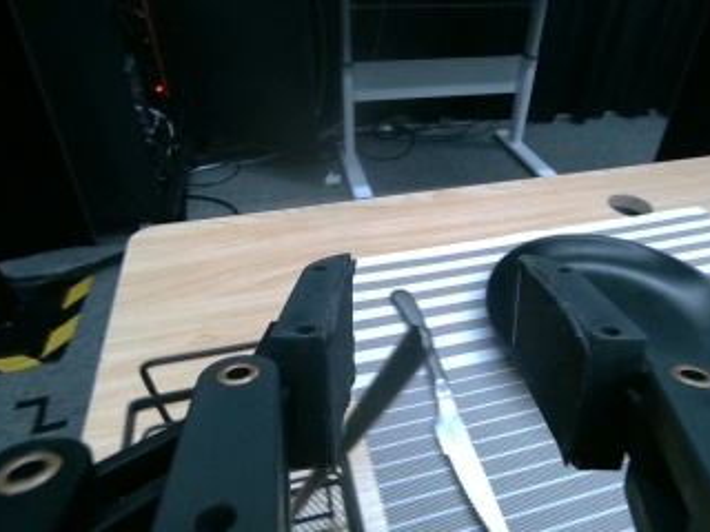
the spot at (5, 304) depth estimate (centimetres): 123.0
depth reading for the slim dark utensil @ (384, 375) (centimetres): 15.0
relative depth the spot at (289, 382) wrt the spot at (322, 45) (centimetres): -174.9
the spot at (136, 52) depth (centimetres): 167.9
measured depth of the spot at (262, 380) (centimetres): 6.8
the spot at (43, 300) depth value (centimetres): 130.7
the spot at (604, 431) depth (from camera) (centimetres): 7.3
